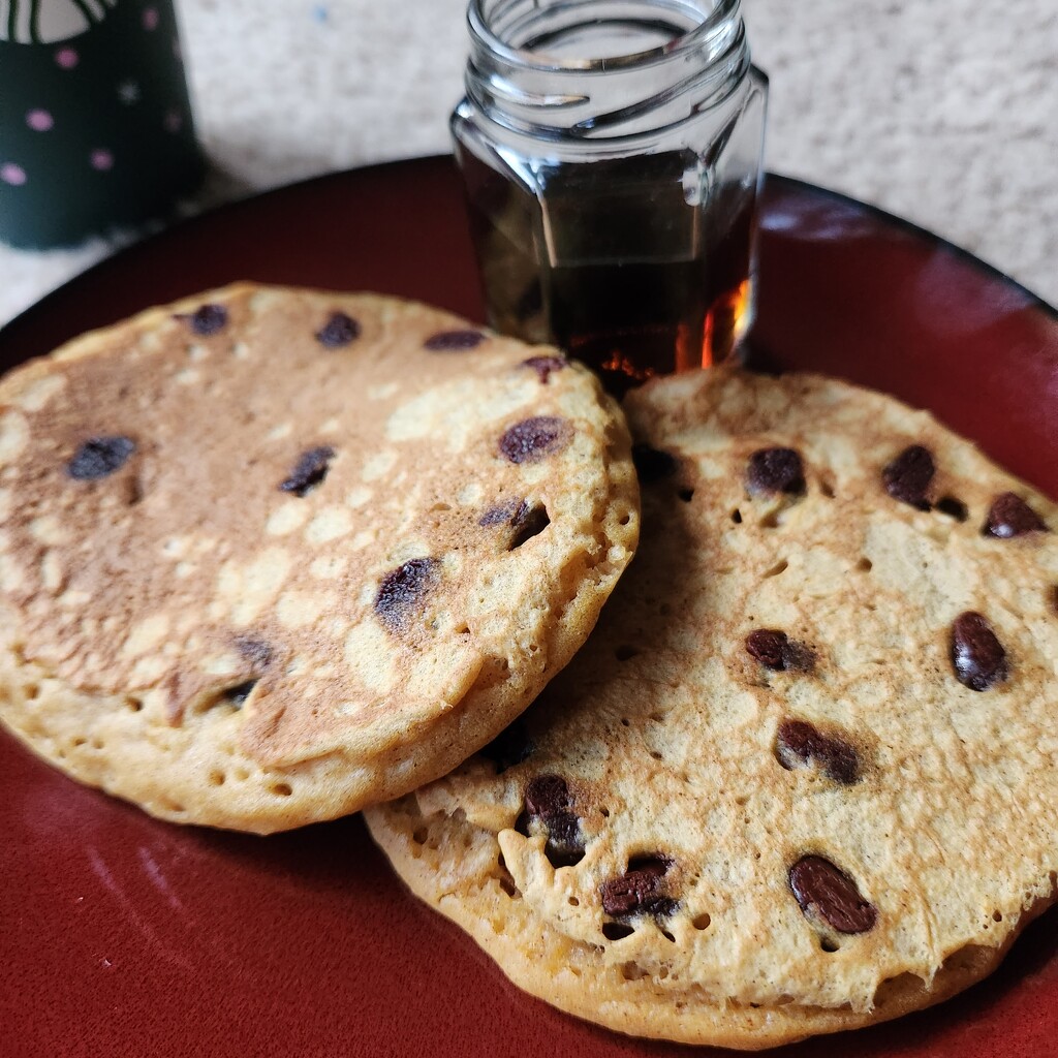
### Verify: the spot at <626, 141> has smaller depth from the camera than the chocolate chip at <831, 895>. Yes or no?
No.

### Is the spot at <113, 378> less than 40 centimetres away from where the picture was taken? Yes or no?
Yes.

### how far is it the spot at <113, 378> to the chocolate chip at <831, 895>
About 135 millimetres.

